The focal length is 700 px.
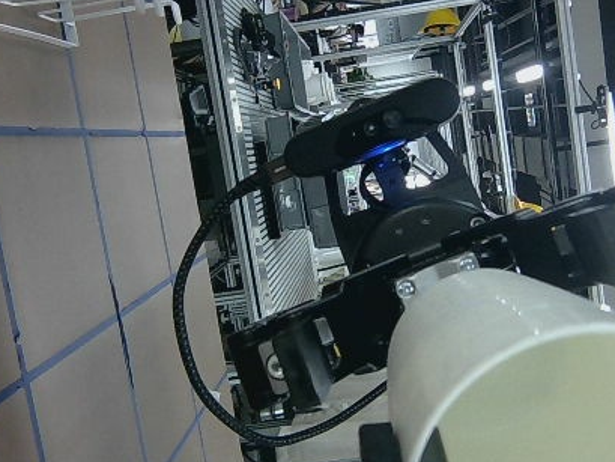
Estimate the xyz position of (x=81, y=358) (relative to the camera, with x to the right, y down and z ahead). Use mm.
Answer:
(-257, 146, 815)

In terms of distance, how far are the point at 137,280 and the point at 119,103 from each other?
0.26 m

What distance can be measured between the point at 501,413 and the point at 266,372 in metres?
0.08

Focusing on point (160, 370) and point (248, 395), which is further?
point (160, 370)

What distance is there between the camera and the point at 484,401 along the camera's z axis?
21.6 cm

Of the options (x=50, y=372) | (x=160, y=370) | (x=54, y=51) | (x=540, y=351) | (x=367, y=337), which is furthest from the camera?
(x=160, y=370)

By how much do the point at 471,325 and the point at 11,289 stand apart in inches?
24.29

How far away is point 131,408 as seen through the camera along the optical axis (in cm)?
93.2

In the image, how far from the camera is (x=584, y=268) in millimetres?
227

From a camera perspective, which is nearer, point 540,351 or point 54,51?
point 540,351

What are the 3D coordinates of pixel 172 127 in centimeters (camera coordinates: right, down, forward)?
(-24.8, -19.1, 129.5)

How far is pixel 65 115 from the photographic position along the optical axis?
85.4 centimetres

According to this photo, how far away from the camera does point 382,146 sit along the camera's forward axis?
1.048ft

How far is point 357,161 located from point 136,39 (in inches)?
36.75

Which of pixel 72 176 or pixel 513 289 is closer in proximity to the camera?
pixel 513 289

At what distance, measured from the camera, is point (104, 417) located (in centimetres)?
85.2

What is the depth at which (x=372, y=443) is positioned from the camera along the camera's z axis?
0.482ft

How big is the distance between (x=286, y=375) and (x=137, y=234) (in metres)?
0.85

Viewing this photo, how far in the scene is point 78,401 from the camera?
792 millimetres

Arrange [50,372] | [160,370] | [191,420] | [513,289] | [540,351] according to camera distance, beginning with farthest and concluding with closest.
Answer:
[191,420] > [160,370] > [50,372] > [540,351] > [513,289]

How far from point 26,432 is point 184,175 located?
71.4cm

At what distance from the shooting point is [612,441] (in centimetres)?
19.1

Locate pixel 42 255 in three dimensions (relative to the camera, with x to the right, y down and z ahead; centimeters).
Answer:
(-28.0, 2.5, 75.5)
